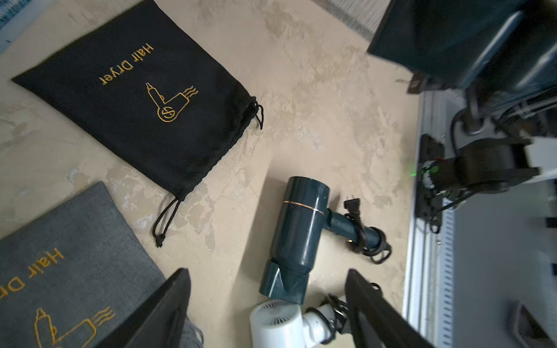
In the wrist view, the vertical jog that puts the tool tip in line with the limp black cloth pouch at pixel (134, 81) is 6.6 cm up.
The gap between the jaw tips and the dark teal hair dryer is about 17.9 cm.
Lining my fingers up with the limp black cloth pouch takes a sideways move of 19.8 cm to the left.
Measured along the approach axis, the fingertips are short of the limp black cloth pouch by 24.9 cm.
